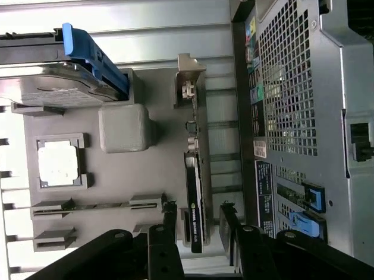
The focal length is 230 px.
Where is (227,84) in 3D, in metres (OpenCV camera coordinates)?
(0.049, -0.067, 0.285)

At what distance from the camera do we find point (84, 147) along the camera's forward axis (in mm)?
267

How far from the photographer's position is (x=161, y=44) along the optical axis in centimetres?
28.3

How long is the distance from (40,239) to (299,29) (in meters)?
0.315

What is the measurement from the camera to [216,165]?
287mm

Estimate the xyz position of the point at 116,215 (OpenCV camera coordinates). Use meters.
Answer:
(-0.085, 0.090, 0.279)

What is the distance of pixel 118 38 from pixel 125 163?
15.2 centimetres

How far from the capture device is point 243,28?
26.8 cm

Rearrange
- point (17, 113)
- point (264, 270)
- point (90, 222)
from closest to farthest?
point (264, 270) < point (17, 113) < point (90, 222)

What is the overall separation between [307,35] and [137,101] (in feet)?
0.550

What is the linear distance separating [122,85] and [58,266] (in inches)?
6.85

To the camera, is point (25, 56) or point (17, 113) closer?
point (25, 56)

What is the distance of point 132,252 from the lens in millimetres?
93

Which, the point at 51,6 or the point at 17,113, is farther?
the point at 51,6

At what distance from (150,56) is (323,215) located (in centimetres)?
24.1

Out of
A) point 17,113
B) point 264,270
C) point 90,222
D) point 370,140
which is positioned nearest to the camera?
point 264,270

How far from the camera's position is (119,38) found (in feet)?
0.928

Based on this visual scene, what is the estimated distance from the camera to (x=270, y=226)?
0.271 m

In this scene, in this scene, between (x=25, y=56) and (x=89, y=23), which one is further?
(x=89, y=23)

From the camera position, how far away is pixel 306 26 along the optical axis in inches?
5.84

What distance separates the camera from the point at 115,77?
0.658ft

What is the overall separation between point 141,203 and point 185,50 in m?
0.188

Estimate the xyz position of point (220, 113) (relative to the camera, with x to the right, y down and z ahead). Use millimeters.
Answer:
(41, -33, 286)
